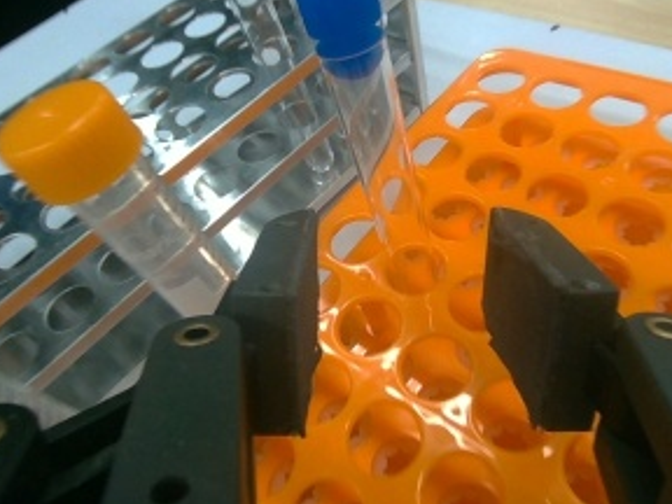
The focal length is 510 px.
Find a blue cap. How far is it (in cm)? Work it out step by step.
Position in the image: (339, 8)
Edges: (309, 28), (381, 28)
Apparent span = 381 - 309 = 72 px
Physical span ≈ 1.4 cm
Depth = focal length · physical span / apparent span = 510 · 1.4 / 72 = 9.9 cm
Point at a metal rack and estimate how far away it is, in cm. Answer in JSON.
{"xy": [10, 285], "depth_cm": 14.7}
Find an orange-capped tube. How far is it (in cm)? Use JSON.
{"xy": [68, 141], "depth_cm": 7.9}
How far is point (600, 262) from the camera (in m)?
0.14
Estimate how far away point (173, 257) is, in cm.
10.4
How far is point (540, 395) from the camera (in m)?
0.08
